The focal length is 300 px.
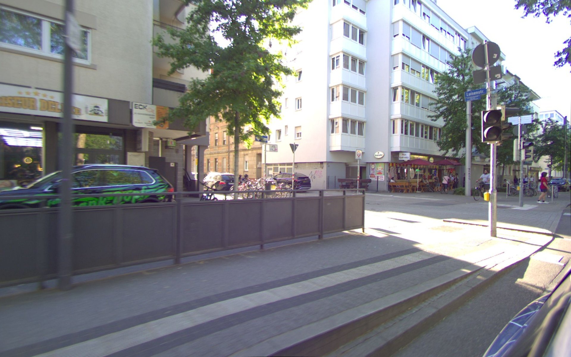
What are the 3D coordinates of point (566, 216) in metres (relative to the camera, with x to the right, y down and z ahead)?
(11.06, 1.53, 11.46)

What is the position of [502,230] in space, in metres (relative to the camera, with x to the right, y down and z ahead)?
(5.90, 1.43, 7.88)

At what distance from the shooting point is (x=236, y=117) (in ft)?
39.1

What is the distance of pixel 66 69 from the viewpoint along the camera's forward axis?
3.03m

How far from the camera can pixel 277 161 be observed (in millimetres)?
30732

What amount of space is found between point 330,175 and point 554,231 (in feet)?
61.5

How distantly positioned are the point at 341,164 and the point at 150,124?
1948cm

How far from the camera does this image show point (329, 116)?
84.0 ft

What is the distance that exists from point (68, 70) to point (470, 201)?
19.0m

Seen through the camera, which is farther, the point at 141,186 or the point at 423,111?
the point at 423,111

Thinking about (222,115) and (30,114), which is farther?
(222,115)

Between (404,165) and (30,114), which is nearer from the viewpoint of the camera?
(30,114)

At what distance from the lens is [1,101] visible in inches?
312

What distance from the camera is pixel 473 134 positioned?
22230mm

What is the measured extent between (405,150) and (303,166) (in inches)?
358

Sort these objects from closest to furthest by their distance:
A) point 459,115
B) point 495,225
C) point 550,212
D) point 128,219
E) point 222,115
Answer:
point 128,219
point 495,225
point 222,115
point 550,212
point 459,115

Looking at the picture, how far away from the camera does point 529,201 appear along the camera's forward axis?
16894mm

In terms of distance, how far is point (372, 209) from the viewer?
12.4m

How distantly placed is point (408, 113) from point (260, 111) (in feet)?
62.0

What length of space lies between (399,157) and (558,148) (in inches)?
1152

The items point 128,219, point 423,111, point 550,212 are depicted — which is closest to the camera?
point 128,219

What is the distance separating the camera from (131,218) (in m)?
3.59

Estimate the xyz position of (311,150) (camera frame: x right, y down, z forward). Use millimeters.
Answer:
(2698, -2179, 26971)
